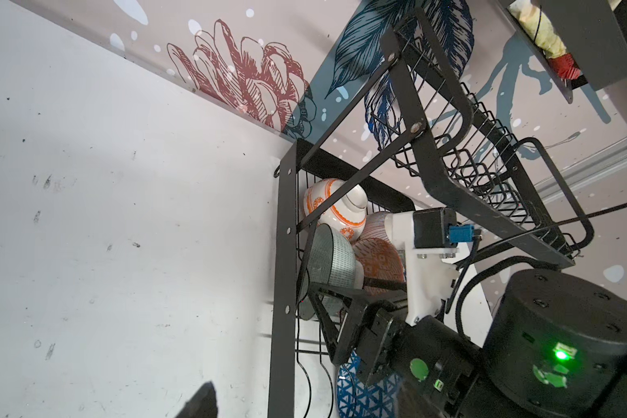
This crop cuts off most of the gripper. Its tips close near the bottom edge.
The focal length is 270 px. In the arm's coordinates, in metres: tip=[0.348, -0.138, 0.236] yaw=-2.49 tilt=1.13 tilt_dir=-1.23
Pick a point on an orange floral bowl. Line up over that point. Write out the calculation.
Orange floral bowl: pixel (345, 216)
Where the gripper would land: (166, 414)
Error right in the picture ≈ 0.171 m
Error up in the picture ≈ 0.231 m
Picture right, in the arm's axes = (cos(yaw), sin(yaw)) = (cos(-2.49), sin(-2.49)) = (-0.795, -0.606)
Picture up, in the arm's axes = (-sin(yaw), cos(yaw)) = (0.606, -0.795)
Move = error right × picture right + error up × picture up = 0.171 × (-0.795, -0.606) + 0.231 × (0.606, -0.795) = (0.004, -0.287) m
New position = tip + move = (0.348, -0.138) + (0.004, -0.287) = (0.352, -0.425) m
Length of the move = √(0.004² + (-0.287)²) = 0.287 m
Lined up to begin with (within 0.02 m)? 0.287 ≥ 0.02, so no
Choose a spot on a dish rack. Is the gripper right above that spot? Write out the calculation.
Dish rack: pixel (440, 154)
Where the gripper would land: (166, 414)
Error right in the picture ≈ 0.098 m
Error up in the picture ≈ 0.143 m
Picture right, in the arm's axes = (cos(yaw), sin(yaw)) = (cos(-2.49), sin(-2.49)) = (-0.795, -0.606)
Picture up, in the arm's axes = (-sin(yaw), cos(yaw)) = (0.606, -0.795)
Move = error right × picture right + error up × picture up = 0.098 × (-0.795, -0.606) + 0.143 × (0.606, -0.795) = (0.009, -0.173) m
New position = tip + move = (0.348, -0.138) + (0.009, -0.173) = (0.357, -0.311) m
Length of the move = √(0.009² + (-0.173)²) = 0.173 m
Lined up (within 0.02 m)? 0.173 ≥ 0.02, so no
